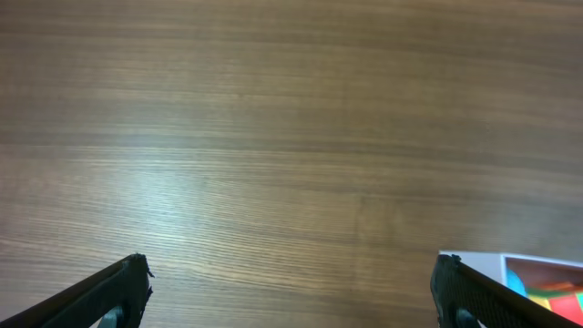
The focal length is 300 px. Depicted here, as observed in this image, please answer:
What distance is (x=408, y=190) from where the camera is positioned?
0.316m

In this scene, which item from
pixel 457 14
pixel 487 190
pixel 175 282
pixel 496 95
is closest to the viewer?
pixel 175 282

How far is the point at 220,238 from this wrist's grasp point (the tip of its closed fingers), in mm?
222

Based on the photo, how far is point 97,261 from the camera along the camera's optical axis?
0.294 m

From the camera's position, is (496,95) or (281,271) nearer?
(281,271)

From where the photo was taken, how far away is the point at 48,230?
0.302 m

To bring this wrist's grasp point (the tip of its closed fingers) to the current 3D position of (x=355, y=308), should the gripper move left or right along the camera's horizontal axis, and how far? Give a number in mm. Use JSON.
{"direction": "right", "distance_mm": 62}

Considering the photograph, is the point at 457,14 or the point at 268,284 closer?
the point at 268,284

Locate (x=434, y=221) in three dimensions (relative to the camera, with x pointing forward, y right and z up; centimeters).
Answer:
(30.7, 14.9, -5.9)

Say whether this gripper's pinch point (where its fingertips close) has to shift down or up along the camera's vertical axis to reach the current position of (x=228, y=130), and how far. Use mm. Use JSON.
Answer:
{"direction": "up", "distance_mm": 72}

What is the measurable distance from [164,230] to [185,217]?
25 millimetres

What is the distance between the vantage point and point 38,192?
1.028 feet

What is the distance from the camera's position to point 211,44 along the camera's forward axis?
0.366 m

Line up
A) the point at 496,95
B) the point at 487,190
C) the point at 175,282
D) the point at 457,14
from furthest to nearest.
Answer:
the point at 457,14 → the point at 496,95 → the point at 487,190 → the point at 175,282

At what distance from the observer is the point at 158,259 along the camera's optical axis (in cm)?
29.5

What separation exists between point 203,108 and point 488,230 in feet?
1.104

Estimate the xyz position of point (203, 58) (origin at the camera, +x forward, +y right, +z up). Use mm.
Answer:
(360, -108, 130)

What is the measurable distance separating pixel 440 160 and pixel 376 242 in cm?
11.7

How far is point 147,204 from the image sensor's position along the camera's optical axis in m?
0.311

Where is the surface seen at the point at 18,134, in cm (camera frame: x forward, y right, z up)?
(33.2, -31.0, 3.5)

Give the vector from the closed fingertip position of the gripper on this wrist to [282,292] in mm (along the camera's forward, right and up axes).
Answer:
(192, -8, -91)

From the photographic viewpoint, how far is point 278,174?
320 millimetres

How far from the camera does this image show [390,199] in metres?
0.313

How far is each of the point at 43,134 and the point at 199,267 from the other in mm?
237

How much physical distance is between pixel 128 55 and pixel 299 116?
0.225 metres

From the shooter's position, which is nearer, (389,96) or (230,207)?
(230,207)

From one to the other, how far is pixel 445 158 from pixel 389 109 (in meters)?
0.083
